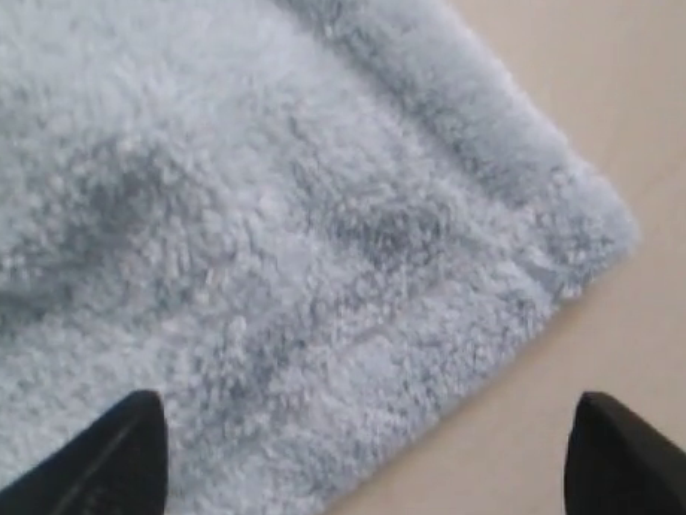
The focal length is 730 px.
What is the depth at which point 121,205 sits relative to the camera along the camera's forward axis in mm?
134

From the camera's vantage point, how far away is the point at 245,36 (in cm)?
13.2

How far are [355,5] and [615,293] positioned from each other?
0.078m

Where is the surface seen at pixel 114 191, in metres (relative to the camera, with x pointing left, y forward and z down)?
(0.040, 0.133, -0.012)

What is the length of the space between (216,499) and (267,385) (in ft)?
0.091

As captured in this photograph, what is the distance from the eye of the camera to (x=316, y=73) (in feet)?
0.439

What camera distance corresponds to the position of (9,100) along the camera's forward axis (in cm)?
12.8

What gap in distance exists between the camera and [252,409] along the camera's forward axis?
0.152m

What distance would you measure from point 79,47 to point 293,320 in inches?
2.46

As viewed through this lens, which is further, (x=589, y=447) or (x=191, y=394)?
(x=191, y=394)

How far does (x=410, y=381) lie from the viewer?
0.497ft

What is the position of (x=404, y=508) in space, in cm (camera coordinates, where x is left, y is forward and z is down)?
(-1.4, 16.3, 5.5)

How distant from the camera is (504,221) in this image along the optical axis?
0.474ft

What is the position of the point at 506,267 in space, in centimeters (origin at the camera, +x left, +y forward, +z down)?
(-3.3, 14.6, 0.2)

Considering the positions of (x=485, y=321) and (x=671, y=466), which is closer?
(x=671, y=466)

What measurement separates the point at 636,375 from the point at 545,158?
0.172 feet

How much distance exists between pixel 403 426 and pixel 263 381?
0.101 ft

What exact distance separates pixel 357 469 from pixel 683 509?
83 millimetres

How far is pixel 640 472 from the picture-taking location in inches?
3.63

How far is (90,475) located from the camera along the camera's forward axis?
0.090 meters

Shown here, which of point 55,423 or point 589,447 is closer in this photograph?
point 589,447
